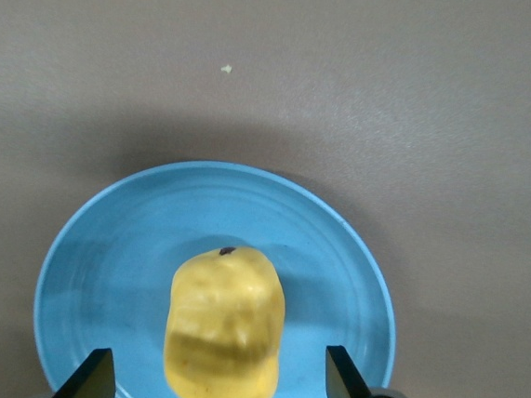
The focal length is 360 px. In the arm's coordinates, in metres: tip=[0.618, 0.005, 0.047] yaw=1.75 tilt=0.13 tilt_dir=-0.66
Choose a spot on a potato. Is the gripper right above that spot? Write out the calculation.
Potato: at (222, 334)
Spot straight below the gripper: (220, 354)
Error right in the picture ~ 0.001 m
Error up in the picture ~ 0.011 m
Picture right, in the arm's axes = (cos(yaw), sin(yaw)) = (cos(1.75), sin(1.75)) = (-0.178, 0.984)
Picture up, in the arm's axes = (-sin(yaw), cos(yaw)) = (-0.984, -0.178)
Move = error right * picture right + error up * picture up = 0.001 * (-0.178, 0.984) + 0.011 * (-0.984, -0.178) = (-0.011, -0.001) m
Target = tip + move = (0.618, 0.005) + (-0.011, -0.001) = (0.607, 0.004) m
Distance to move = sqrt((-0.011)**2 + (-0.001)**2) = 0.011 m
Lined up (within 0.02 m)? 0.011 < 0.02, so yes
